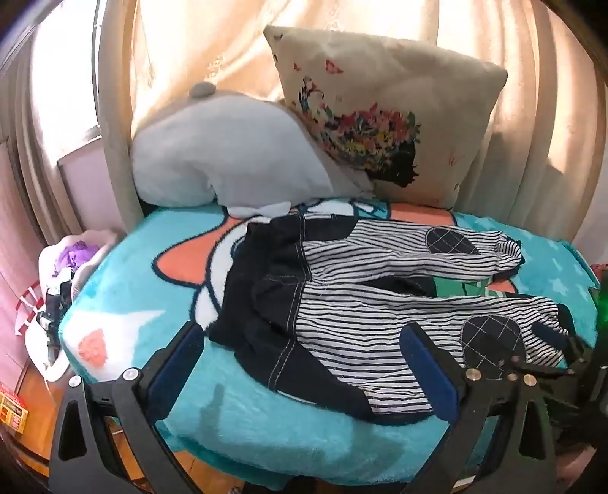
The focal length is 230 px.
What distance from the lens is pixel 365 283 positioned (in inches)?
9.33

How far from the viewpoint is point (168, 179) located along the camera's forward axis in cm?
34.0

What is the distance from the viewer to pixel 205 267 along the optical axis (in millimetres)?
275

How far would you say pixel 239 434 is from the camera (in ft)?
0.453

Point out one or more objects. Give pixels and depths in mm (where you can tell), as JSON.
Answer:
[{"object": "teal cartoon blanket", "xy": [125, 274], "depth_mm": 259}, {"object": "white pillow", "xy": [227, 151], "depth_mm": 312}, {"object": "floral cushion", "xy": [384, 110], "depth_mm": 267}, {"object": "yellow box", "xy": [11, 414]}]

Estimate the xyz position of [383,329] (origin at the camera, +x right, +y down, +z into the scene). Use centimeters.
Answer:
(7.6, 6.9, 20.2)

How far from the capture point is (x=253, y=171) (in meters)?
0.331

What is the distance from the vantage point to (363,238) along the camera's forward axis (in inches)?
12.07

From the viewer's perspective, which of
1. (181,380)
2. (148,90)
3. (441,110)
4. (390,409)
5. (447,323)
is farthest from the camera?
(148,90)

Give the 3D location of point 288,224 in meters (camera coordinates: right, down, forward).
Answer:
(-0.018, -0.041, 0.304)

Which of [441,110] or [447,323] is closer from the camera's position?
[447,323]

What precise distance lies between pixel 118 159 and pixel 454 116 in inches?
22.73

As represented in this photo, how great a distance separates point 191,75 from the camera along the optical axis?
30.3cm

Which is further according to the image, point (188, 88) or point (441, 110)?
point (188, 88)

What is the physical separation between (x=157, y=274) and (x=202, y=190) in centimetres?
17.1

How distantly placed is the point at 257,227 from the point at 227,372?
0.576ft

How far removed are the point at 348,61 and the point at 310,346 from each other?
0.348 metres

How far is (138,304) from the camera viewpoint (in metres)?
0.226
